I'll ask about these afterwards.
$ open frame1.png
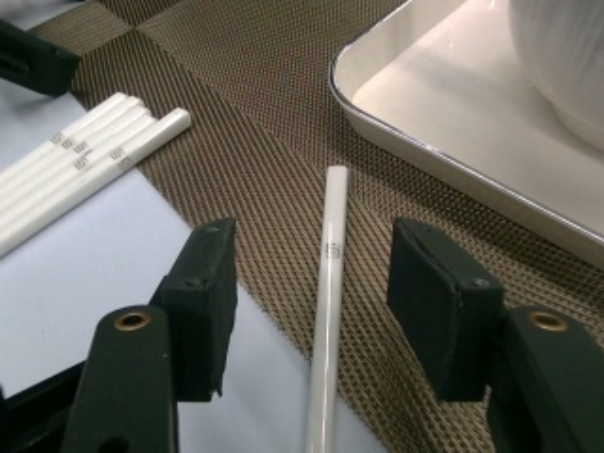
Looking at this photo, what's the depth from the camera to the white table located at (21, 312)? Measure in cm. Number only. 13.0
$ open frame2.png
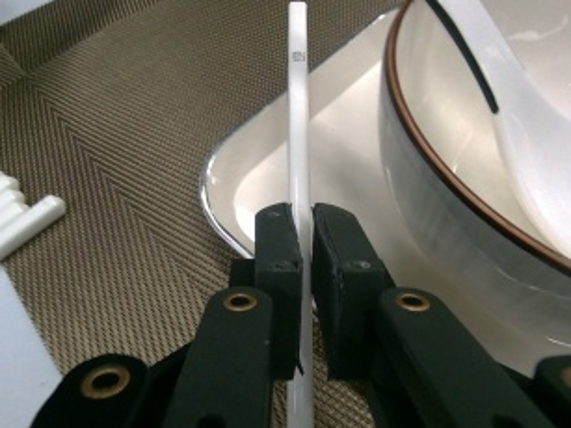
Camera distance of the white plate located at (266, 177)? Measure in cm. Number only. 15.7
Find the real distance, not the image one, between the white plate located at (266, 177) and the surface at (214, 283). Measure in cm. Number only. 4.5
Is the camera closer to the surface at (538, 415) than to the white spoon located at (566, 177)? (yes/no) yes
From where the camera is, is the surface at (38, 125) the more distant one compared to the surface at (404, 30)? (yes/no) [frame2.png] yes
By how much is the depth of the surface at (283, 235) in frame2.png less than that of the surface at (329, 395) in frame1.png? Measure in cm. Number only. 2.2
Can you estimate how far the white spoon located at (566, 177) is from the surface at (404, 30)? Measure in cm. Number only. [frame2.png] 6.6
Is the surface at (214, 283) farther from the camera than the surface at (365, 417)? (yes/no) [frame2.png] yes
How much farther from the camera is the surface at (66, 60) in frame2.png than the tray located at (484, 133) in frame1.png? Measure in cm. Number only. 4.9
